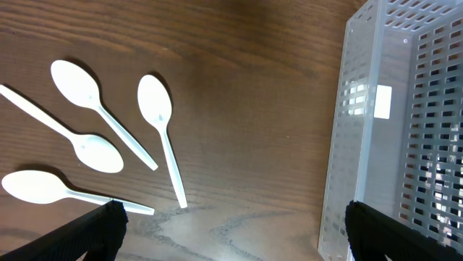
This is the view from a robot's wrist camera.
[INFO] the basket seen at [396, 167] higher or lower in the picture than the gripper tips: Higher.
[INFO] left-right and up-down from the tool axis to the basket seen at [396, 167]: Right 23cm and down 12cm.
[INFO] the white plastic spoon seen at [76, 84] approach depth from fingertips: 20cm.
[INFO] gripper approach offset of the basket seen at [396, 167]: 20cm.
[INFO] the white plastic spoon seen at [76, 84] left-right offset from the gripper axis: Left 19cm.
